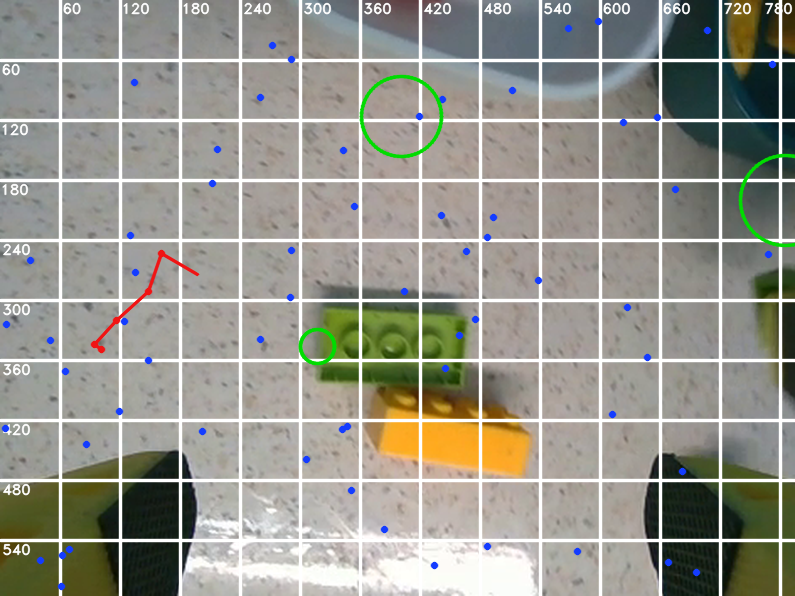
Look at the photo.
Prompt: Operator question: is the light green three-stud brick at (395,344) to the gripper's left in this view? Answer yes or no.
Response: yes

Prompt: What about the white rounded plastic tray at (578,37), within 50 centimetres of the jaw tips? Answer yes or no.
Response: yes

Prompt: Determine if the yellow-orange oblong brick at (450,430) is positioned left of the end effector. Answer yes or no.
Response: no

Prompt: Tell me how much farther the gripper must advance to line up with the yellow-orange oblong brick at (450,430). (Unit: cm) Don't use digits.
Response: fourteen centimetres

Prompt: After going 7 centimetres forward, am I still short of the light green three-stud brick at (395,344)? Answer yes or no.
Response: yes

